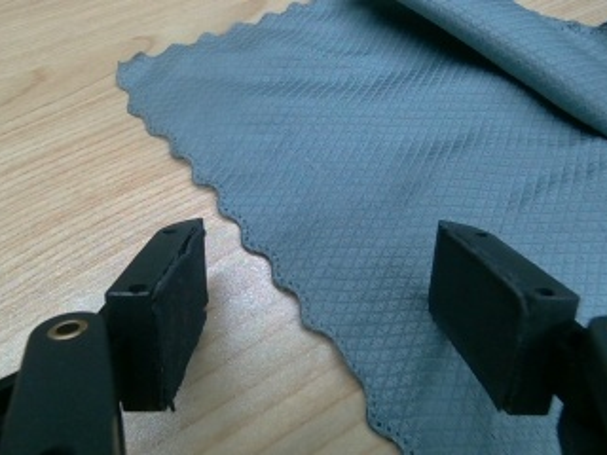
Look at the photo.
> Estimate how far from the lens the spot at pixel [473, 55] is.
About 160 millimetres
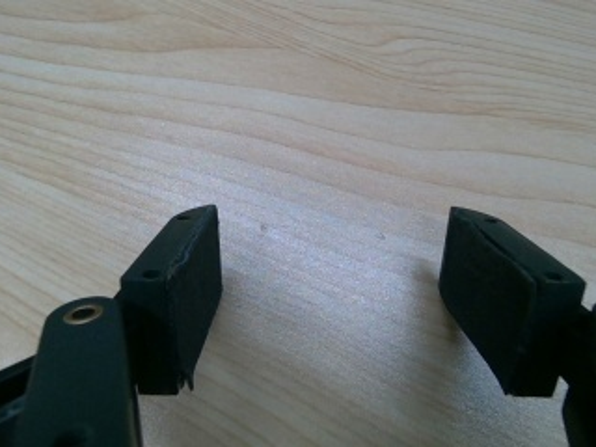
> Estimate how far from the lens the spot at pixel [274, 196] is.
About 120 millimetres
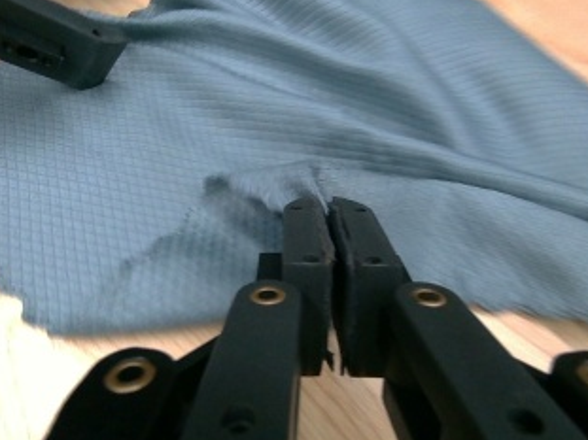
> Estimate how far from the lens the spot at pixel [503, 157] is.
About 133 millimetres
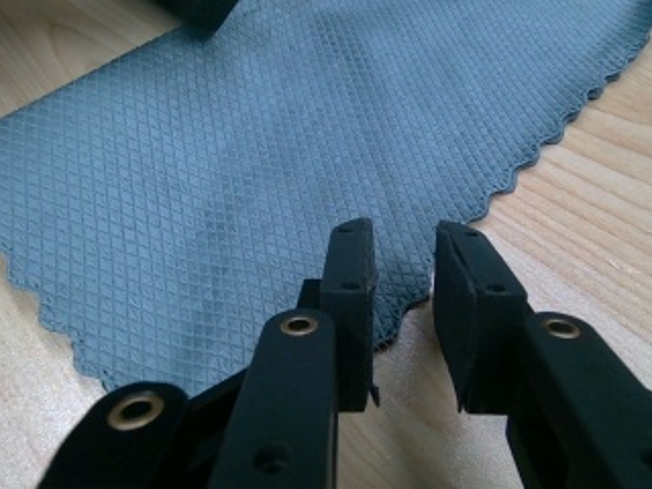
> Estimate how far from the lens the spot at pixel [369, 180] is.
About 131 millimetres
